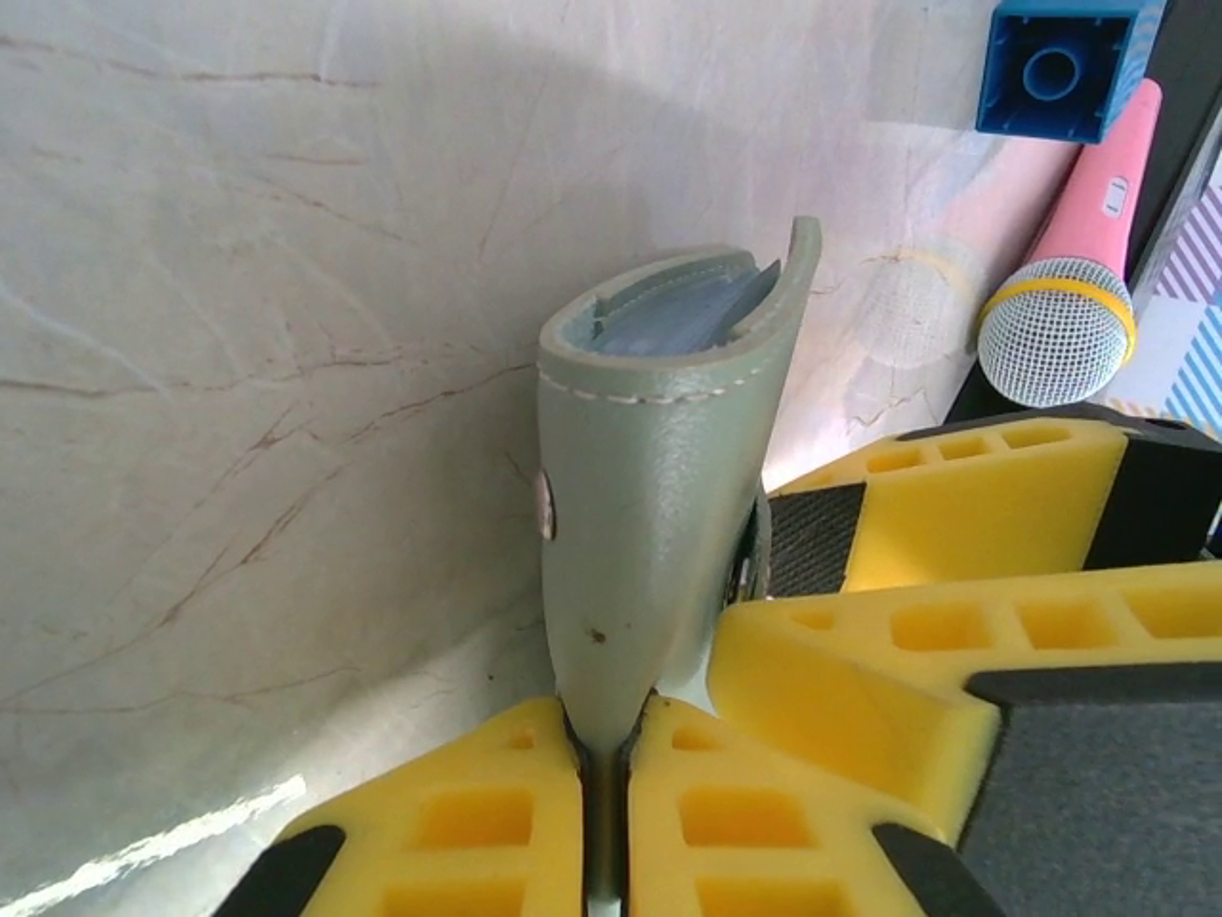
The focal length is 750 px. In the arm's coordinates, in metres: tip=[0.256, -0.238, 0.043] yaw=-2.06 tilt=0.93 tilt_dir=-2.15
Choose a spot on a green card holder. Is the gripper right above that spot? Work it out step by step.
Green card holder: pixel (650, 516)
Where the gripper would land: (457, 653)
Gap right in the image ~ -0.003 m
Gap up in the image ~ 0.039 m
Image right, in the arm's axes = (cos(yaw), sin(yaw)) = (cos(-2.06), sin(-2.06)) = (-0.470, -0.883)
Image up, in the arm's axes = (-sin(yaw), cos(yaw)) = (0.883, -0.470)
Move = gap right * image right + gap up * image up = -0.003 * (-0.470, -0.883) + 0.039 * (0.883, -0.470) = (0.036, -0.016) m
Target = tip + move = (0.256, -0.238) + (0.036, -0.016) = (0.292, -0.254) m
Distance to move = sqrt(0.036**2 + (-0.016)**2) = 0.039 m
Lined up (within 0.02 m)? 0.039 >= 0.02, so no
